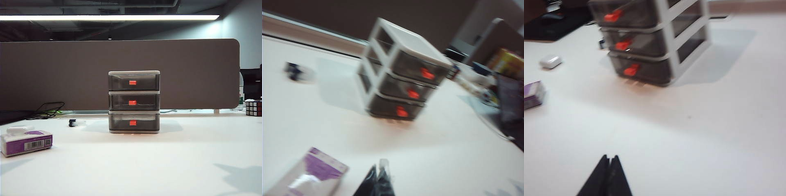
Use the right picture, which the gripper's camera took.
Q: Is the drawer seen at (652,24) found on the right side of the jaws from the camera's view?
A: yes
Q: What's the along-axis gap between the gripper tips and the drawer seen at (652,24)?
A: 24.8 centimetres
